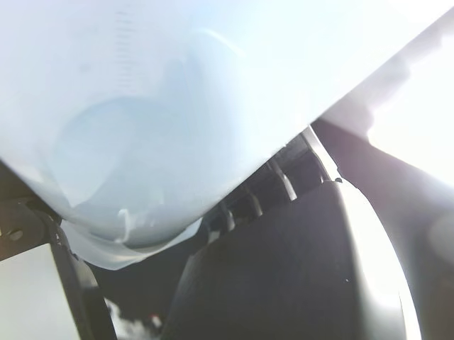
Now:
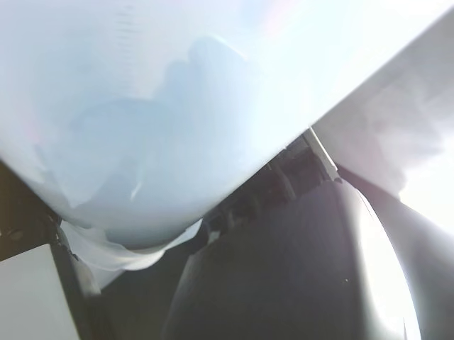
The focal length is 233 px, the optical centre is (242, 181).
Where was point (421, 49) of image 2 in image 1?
out of view
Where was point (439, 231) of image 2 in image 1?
[408, 169]
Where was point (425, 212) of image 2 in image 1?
[393, 151]
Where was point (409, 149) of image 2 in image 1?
[371, 80]
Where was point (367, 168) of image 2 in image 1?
[332, 110]
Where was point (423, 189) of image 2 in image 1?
[389, 126]
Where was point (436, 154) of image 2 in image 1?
[399, 83]
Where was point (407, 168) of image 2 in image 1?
[371, 103]
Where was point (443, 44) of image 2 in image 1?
out of view
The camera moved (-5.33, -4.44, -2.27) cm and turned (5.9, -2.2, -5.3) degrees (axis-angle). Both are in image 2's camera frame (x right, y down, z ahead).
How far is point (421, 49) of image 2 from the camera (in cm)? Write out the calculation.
Same point in image 1: out of view, so can't triangulate
Depth by eye ≈ 28.9 cm
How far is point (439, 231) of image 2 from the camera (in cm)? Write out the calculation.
Same point in image 1: (408, 169)
Lens distortion: small
Corrected for the turn = (408, 169) rotated by (-5.9, 2.2, 5.3) degrees = (422, 209)
Parallax in y = 209 − 231 = -22 px
Pixels from centre = 209 − 181 = 28 px
Depth = (focal length × move down − pixels from centre × move ahead) ÷ parallax = (233 × (-4.44) − 28 × (-2.27)) ÷ (-22) = (-1034.52 − (-63.56)) ÷ (-22) = -970.96 ÷ (-22) = 44.1 cm
